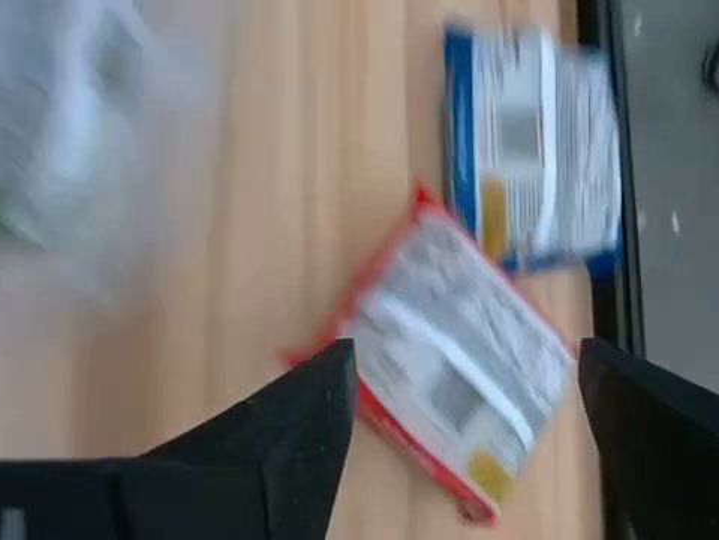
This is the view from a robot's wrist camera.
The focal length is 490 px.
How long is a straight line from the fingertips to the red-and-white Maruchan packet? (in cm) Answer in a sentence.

The gap is 11.4 cm.

